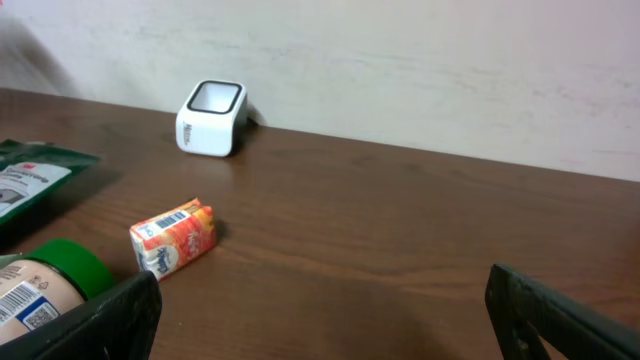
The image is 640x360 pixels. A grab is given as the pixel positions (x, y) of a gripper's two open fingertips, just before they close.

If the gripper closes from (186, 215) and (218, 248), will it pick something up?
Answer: Yes

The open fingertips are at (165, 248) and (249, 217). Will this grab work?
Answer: No

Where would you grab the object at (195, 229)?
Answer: [[126, 257], [220, 226]]

